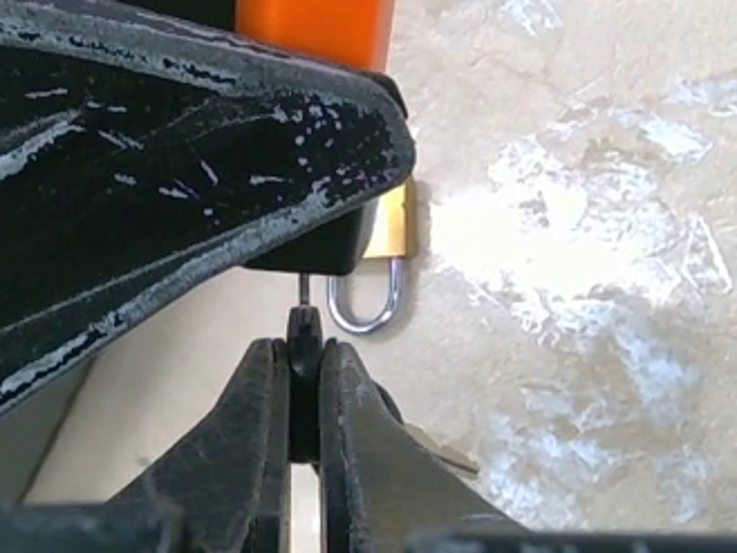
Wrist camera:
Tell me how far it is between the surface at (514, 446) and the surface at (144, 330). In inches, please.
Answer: Roughly 6.6 in.
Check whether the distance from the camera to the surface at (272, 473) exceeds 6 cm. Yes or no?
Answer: yes
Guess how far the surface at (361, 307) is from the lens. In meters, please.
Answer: It's roughly 0.321 m from the lens.
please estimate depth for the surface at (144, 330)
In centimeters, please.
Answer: I'd estimate 37.0 cm.
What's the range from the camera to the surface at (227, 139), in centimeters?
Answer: Around 9.5 cm.
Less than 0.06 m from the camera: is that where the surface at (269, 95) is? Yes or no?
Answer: no
